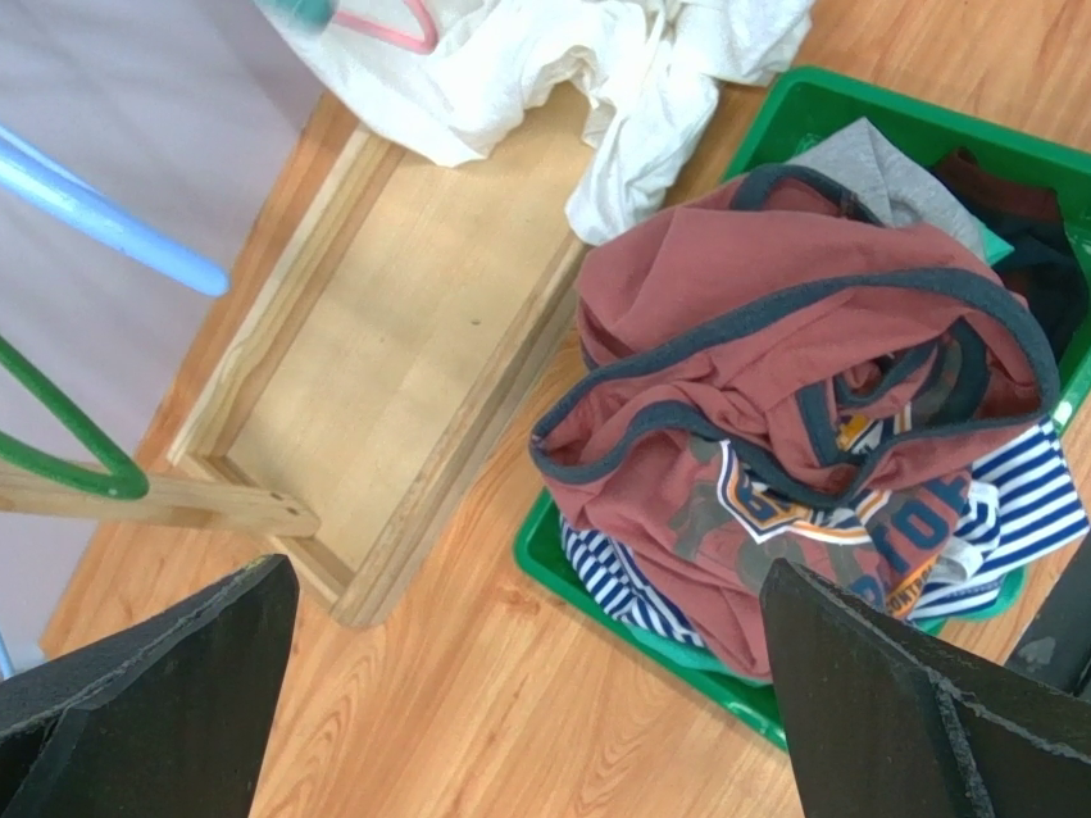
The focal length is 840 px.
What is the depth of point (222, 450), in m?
0.73
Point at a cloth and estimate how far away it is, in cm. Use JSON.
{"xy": [821, 354], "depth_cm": 37.9}
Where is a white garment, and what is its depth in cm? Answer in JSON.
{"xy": [644, 53], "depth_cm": 55.8}
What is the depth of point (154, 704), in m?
0.09
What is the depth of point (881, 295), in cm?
36.6
